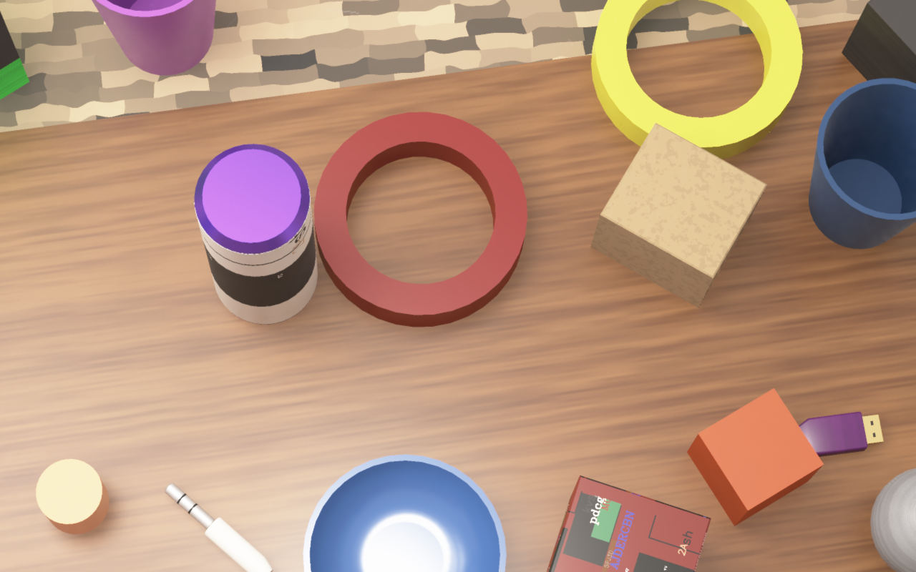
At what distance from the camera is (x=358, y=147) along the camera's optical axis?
117.7 centimetres

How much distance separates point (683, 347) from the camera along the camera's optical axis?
3.865 feet

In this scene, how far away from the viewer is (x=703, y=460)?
113.9 centimetres

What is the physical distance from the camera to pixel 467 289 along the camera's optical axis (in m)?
1.158

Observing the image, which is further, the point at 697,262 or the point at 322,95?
the point at 322,95

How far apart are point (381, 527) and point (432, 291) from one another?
0.396ft

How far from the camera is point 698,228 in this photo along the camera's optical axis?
1136 mm

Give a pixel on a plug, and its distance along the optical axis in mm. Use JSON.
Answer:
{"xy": [842, 432], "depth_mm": 1159}

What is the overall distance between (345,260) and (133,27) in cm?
15.6

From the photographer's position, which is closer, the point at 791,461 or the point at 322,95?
the point at 791,461

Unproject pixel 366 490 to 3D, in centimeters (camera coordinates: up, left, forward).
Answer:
(-10.2, 4.6, 114.1)

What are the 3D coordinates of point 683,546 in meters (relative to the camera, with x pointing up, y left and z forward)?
(-0.123, -0.106, 1.086)

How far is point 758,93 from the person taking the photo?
1192mm

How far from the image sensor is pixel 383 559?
1.140 metres

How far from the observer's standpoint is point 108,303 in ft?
3.855

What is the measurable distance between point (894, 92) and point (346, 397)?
31.2 cm

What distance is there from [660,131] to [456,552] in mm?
233

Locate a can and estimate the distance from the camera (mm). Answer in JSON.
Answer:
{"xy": [257, 232], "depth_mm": 1048}
